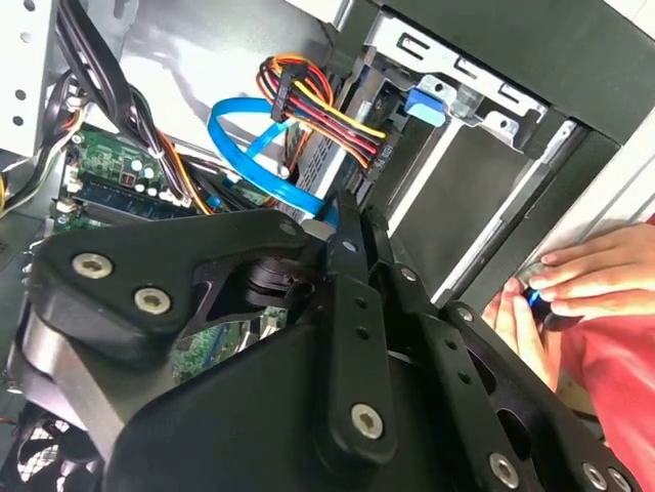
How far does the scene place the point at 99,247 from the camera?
74mm

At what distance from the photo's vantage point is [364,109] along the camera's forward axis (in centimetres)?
17.7

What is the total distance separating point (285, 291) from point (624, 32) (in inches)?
6.13

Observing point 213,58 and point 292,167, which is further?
point 213,58

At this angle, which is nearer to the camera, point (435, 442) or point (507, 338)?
point (435, 442)

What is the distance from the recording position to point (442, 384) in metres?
0.079

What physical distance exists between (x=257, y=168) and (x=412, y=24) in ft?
0.246

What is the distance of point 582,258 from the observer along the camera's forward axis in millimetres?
400

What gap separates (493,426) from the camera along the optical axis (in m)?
0.073

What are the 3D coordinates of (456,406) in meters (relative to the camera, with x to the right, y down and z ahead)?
(0.024, 0.030, 0.074)

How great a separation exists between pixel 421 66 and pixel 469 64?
0.018 meters

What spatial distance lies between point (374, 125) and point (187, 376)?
1.200 ft

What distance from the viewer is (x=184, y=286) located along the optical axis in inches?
2.98

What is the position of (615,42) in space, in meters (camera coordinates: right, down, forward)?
(0.108, -0.075, 0.149)

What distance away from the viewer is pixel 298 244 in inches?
4.30

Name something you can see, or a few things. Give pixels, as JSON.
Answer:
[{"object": "blue data cable", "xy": [229, 151]}]

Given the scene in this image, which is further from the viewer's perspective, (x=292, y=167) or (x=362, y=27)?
(x=292, y=167)

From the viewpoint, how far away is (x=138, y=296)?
0.225 feet
